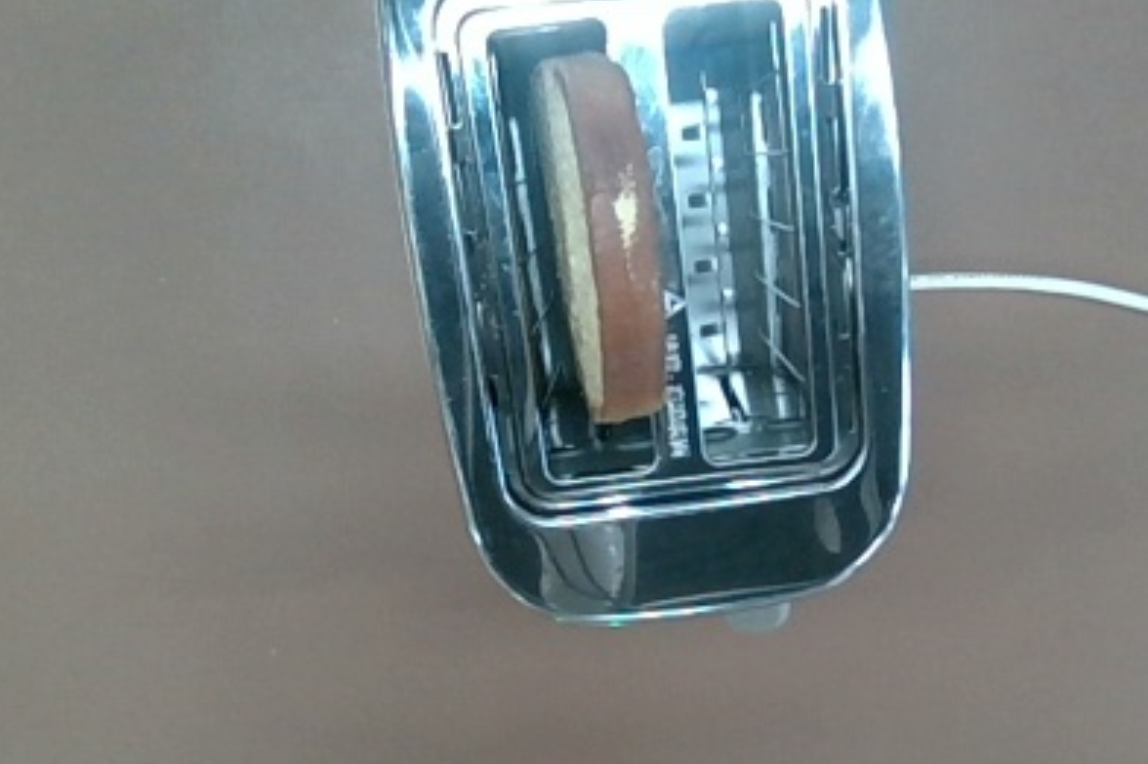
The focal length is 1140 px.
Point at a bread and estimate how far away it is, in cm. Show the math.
Pixel: (595, 162)
Endpoints: (579, 57), (637, 416)
Size in pixels = √((637 - 579)² + (416 - 57)²) = 364 px
True size ≈ 9.8 cm
Distance = focal length · true size / size in pixels = 1140 · 9.8 / 364 = 30.7 cm
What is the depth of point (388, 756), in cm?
60.0
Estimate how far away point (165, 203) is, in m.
0.514
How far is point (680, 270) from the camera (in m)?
0.359
